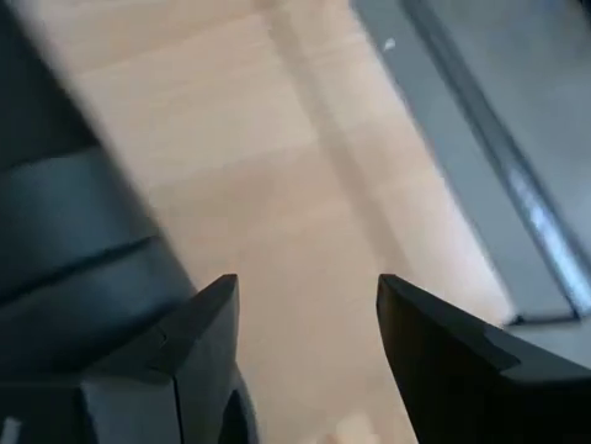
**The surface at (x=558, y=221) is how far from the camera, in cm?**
I'd estimate 163.0 cm.

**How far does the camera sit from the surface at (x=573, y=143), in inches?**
The surface at (x=573, y=143) sits about 71.4 in away.

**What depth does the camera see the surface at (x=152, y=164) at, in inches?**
Depth: 11.9 in.

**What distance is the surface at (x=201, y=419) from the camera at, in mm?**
It's roughly 69 mm from the lens.

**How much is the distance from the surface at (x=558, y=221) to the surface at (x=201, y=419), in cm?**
188.7 cm

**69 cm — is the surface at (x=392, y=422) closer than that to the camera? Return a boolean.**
True

